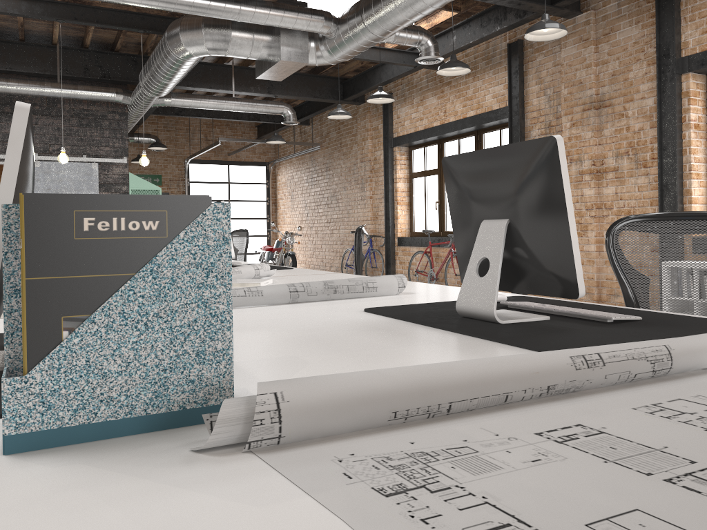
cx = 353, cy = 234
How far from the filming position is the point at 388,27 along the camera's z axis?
599 centimetres

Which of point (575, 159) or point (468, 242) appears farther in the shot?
point (575, 159)

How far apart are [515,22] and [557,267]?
672cm

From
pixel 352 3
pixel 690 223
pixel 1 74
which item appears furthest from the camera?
pixel 1 74

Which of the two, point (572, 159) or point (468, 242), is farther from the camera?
point (572, 159)

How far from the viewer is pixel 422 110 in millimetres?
10351

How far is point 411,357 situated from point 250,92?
33.9 feet

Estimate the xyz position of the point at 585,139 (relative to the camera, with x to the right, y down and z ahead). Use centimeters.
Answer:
(274, -112, 721)

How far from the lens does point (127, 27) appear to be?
755 cm

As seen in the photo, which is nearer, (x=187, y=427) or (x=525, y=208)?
(x=187, y=427)

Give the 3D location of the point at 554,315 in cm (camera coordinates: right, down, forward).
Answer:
(58, 23, 175)

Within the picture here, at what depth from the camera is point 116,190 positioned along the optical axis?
1023 centimetres

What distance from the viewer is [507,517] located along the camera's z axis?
0.54 m

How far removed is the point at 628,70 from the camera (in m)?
6.73

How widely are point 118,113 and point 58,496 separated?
10.6 m

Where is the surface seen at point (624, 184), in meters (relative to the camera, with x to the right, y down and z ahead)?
(3.02, -0.55, 6.81)

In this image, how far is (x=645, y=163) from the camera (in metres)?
6.56

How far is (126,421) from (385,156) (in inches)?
423

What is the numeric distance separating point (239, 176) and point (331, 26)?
33.8ft

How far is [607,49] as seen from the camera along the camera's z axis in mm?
6985

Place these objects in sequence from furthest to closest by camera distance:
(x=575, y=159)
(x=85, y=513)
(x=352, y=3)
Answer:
(x=352, y=3) > (x=575, y=159) > (x=85, y=513)

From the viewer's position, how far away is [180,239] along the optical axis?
82 cm

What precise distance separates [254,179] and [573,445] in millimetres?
16220
